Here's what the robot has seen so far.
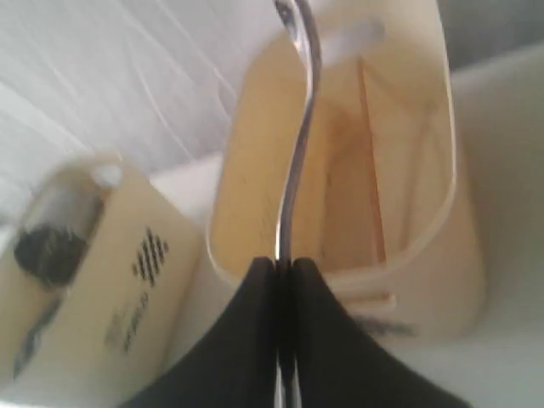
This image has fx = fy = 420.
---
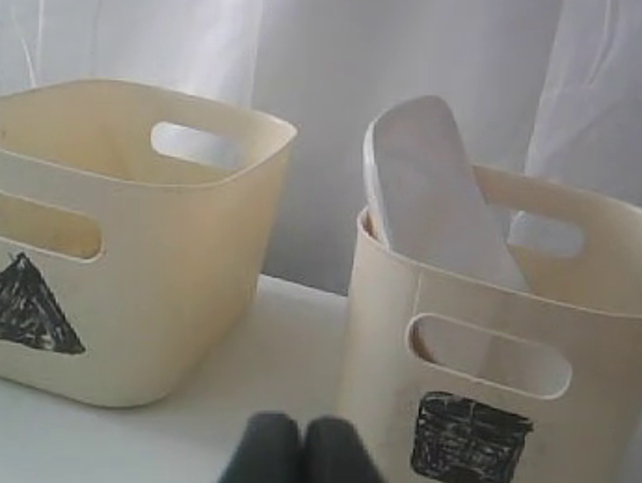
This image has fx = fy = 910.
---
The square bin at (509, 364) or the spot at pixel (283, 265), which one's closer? the square bin at (509, 364)
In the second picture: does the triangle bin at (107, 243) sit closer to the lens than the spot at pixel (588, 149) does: yes
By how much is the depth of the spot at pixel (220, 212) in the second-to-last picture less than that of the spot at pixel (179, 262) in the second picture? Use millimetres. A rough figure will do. 172 millimeters
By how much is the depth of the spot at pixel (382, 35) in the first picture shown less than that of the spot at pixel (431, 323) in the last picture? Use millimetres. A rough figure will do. 87 millimeters
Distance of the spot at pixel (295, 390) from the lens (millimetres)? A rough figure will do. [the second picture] 606 millimeters
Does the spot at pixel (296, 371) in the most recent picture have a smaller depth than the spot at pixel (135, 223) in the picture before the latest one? no
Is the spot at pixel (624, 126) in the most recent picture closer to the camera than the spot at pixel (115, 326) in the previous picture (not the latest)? no
